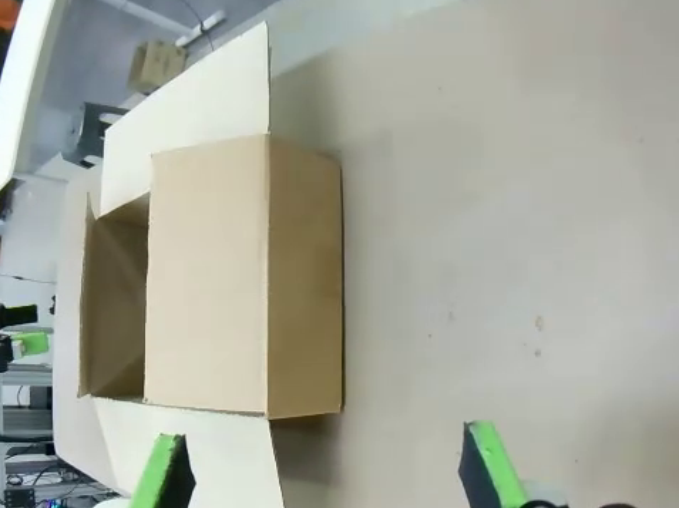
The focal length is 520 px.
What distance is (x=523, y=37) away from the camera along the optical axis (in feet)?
1.339

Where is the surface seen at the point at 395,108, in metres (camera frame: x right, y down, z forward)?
(0.055, -0.141, 0.487)

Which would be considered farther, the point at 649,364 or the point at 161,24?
the point at 161,24

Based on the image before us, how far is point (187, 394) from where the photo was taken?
415mm

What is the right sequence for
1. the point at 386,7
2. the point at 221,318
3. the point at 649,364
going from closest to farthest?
the point at 649,364, the point at 221,318, the point at 386,7

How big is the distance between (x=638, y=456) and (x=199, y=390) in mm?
352

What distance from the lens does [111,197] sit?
63.9 cm

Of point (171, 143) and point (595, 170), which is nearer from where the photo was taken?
point (595, 170)

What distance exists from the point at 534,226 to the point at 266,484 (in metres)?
0.306

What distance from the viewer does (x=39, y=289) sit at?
331.8 centimetres

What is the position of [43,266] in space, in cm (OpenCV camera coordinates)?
(-213.7, 6.1, 330.1)

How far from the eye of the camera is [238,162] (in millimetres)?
440

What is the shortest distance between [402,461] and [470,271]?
176 mm

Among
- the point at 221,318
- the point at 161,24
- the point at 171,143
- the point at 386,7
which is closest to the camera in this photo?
the point at 221,318

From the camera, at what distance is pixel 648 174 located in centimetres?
33.2

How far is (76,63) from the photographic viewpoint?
3.338 m

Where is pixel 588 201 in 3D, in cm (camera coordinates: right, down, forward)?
(18.9, -4.2, 36.0)

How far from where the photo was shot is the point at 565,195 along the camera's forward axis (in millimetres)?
372

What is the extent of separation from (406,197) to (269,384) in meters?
0.206

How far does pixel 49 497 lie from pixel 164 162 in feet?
6.909

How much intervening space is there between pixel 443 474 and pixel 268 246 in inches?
9.51

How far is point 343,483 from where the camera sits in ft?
1.509

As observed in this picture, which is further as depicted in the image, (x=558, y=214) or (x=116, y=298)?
(x=116, y=298)
